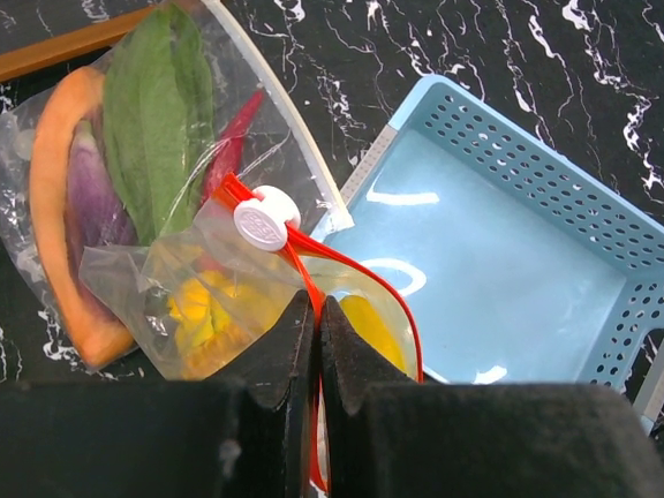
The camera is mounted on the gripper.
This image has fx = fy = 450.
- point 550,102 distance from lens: 47.8 centimetres
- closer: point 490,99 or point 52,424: point 52,424
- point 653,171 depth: 48.1 centimetres
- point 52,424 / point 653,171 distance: 58.4 centimetres
